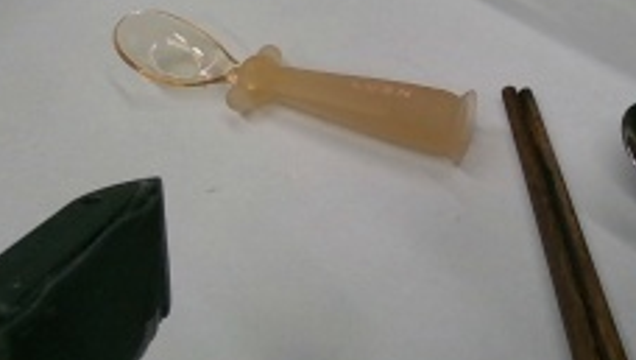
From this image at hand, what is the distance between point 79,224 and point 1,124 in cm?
17.0

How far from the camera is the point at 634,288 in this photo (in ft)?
0.454

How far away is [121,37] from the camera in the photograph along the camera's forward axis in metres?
0.244

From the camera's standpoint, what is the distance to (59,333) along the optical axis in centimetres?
6.6

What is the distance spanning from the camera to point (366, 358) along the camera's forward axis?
0.463 feet

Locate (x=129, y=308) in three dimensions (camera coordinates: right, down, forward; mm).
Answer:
(-23, 16, 79)

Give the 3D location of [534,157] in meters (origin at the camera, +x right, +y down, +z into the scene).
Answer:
(0.061, -0.006, 0.166)

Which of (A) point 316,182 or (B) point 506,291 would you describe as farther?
(A) point 316,182

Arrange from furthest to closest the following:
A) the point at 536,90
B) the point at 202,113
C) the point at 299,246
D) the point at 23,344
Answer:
the point at 202,113 → the point at 536,90 → the point at 299,246 → the point at 23,344

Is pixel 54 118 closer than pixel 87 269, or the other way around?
pixel 87 269

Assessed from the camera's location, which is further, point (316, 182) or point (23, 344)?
point (316, 182)

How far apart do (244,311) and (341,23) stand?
0.118 m

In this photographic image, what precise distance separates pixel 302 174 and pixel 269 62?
0.148ft

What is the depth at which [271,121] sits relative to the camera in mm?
198

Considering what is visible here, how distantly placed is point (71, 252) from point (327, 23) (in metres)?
0.174

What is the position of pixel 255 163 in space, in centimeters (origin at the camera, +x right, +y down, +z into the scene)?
(-1.8, -0.5, 18.8)

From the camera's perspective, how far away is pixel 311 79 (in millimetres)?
194

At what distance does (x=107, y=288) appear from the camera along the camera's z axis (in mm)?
74

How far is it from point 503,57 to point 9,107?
0.575ft

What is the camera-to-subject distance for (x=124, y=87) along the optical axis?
0.224 m

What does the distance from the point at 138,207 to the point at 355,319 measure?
0.080 metres

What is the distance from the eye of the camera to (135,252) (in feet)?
0.261

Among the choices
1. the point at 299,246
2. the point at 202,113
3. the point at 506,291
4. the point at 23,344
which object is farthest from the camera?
the point at 202,113
